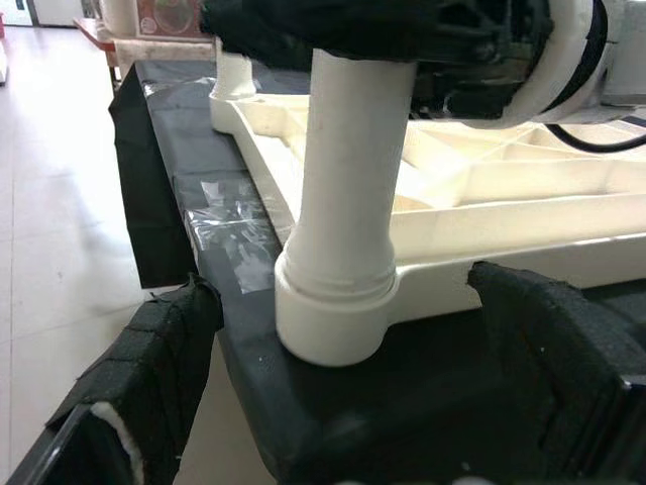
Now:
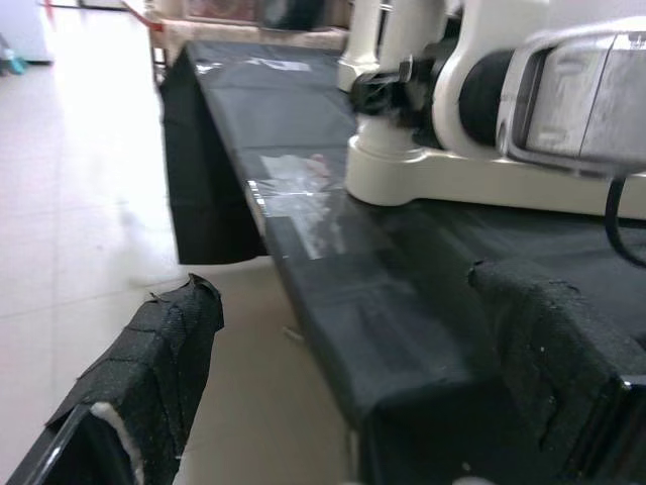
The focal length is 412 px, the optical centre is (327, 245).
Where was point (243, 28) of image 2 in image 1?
[198, 46]
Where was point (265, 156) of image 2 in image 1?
[206, 182]
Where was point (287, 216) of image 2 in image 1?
[222, 248]
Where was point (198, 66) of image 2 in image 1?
[145, 87]
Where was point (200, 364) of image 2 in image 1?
on the gripper
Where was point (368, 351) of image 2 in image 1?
[295, 396]
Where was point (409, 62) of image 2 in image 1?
moved
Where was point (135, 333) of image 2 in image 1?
on the gripper
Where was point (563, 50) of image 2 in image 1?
moved
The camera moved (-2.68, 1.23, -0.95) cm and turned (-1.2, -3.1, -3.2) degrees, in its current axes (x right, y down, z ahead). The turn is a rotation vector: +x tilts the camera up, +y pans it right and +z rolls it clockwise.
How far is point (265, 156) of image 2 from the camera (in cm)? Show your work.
In image 1: (206, 182)
Lens distortion: small
Without the rotation = (206, 182) rotated by (1.2, 3.1, 3.2) degrees = (233, 168)
Shift in x = 233 − 265 = -32 px
Pixels from centre = 233 − 327 = -94 px
Depth = (focal length × move right − pixels from centre × move ahead) ÷ shift = (412 × (-2.68) − (-94) × (-0.95)) ÷ (-32) = (-1104.16 − 89.3) ÷ (-32) = -1193.46 ÷ (-32) = 37.3 cm
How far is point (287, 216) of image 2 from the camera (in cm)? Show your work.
In image 1: (222, 248)
Lens distortion: small
Without the rotation = (222, 248) rotated by (1.2, 3.1, 3.2) degrees = (246, 234)
Shift in x = 246 − 287 = -41 px
Pixels from centre = 246 − 327 = -81 px
Depth = (focal length × move right − pixels from centre × move ahead) ÷ shift = (412 × (-2.68) − (-81) × (-0.95)) ÷ (-41) = (-1104.16 − 76.95) ÷ (-41) = -1181.11 ÷ (-41) = 28.8 cm
